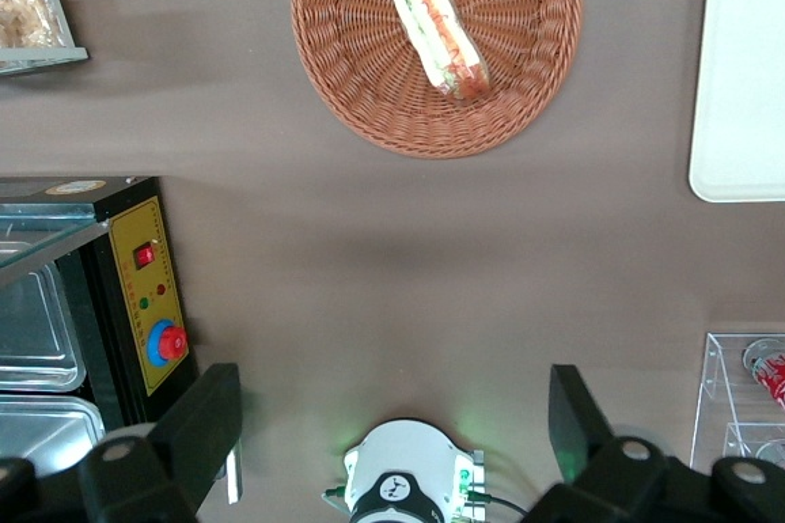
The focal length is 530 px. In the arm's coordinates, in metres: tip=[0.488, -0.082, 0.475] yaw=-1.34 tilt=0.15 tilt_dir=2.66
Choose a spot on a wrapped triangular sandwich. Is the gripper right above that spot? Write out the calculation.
Wrapped triangular sandwich: pixel (439, 27)
Going straight down, the gripper lands at: (464, 142)
Offset right in the picture ≈ -0.022 m
Offset up in the picture ≈ 0.117 m
Picture right, in the arm's axes = (cos(yaw), sin(yaw)) = (cos(-1.34), sin(-1.34)) = (0.229, -0.973)
Picture up, in the arm's axes = (-sin(yaw), cos(yaw)) = (0.973, 0.229)
Move = offset right * picture right + offset up * picture up = -0.022 * (0.229, -0.973) + 0.117 * (0.973, 0.229) = (0.109, 0.048) m
New position = tip + move = (0.488, -0.082) + (0.109, 0.048) = (0.597, -0.034) m
Length of the move = sqrt(0.109^2 + 0.048^2) = 0.119 m
Lined up (within 0.02 m)? 0.119 >= 0.02, so no
